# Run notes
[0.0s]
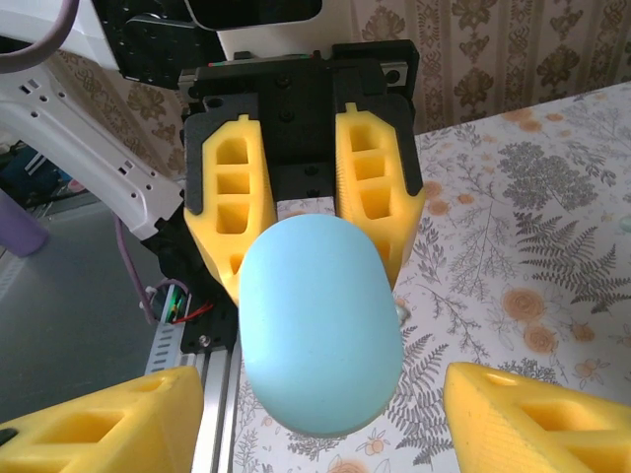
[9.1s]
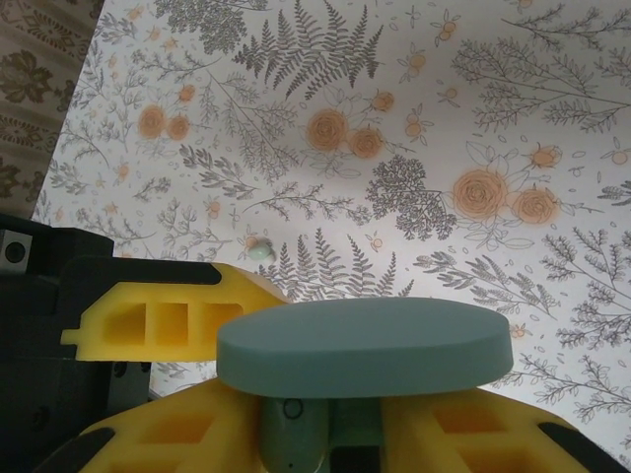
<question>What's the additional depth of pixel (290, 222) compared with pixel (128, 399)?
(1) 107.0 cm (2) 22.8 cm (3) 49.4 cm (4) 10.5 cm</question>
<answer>(2)</answer>
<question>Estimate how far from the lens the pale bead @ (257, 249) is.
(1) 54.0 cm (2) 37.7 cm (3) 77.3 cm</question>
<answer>(2)</answer>
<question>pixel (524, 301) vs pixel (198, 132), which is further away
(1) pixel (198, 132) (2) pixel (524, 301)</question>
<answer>(1)</answer>
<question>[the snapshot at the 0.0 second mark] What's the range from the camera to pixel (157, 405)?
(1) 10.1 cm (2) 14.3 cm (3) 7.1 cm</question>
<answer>(3)</answer>
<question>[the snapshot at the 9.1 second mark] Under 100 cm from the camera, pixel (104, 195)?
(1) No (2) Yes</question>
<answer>(2)</answer>
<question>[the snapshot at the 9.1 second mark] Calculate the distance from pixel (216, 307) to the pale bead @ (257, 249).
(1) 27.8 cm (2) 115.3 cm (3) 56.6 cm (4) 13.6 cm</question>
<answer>(1)</answer>
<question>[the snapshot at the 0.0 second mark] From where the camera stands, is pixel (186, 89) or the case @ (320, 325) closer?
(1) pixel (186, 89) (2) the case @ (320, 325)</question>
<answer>(2)</answer>
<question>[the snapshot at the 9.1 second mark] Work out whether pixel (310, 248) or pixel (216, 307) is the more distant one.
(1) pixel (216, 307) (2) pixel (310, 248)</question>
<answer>(2)</answer>
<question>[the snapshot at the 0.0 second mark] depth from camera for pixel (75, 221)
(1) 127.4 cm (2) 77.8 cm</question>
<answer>(2)</answer>
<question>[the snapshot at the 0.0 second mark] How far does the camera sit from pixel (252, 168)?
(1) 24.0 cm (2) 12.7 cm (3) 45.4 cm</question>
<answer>(2)</answer>
